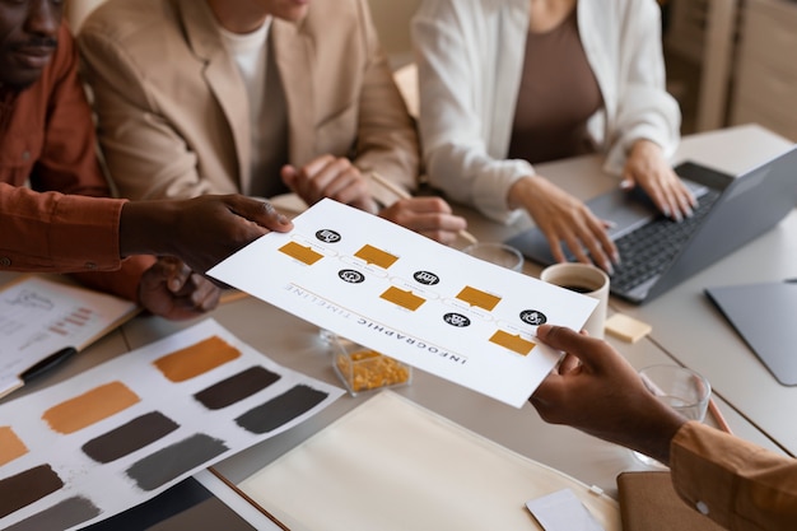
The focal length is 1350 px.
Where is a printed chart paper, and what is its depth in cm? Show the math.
Position in the image: (410, 299)
Edges: (234, 254), (555, 353)
Span in pixels = sqrt((555 - 234)^2 + (353 - 254)^2) = 336 px
Physical span: about 28.1 cm
Distance from the camera = focal length * physical span / span in pixels = 1350 * 28.1 / 336 = 112.9 cm
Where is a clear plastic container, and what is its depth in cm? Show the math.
Position in the image: (367, 367)
Edges: (332, 357), (410, 381)
Span in pixels = sqrt((410 - 332)^2 + (381 - 357)^2) = 82 px
Physical span: about 7.9 cm
Distance from the camera = focal length * physical span / span in pixels = 1350 * 7.9 / 82 = 130.1 cm
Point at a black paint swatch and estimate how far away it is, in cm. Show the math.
Position in the image: (280, 409)
Edges: (241, 427), (322, 391)
Span in pixels = sqrt((322 - 241)^2 + (427 - 391)^2) = 89 px
Physical span: about 8.4 cm
Distance from the camera = focal length * physical span / span in pixels = 1350 * 8.4 / 89 = 127.4 cm
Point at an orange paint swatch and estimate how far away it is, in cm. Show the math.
Position in the image: (89, 408)
Edges: (47, 423), (134, 392)
Span in pixels = sqrt((134 - 47)^2 + (423 - 392)^2) = 92 px
Physical span: about 8.8 cm
Distance from the camera = focal length * physical span / span in pixels = 1350 * 8.8 / 92 = 129.1 cm
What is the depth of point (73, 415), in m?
1.28
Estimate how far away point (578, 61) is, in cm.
189.0
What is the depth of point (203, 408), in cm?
127.9
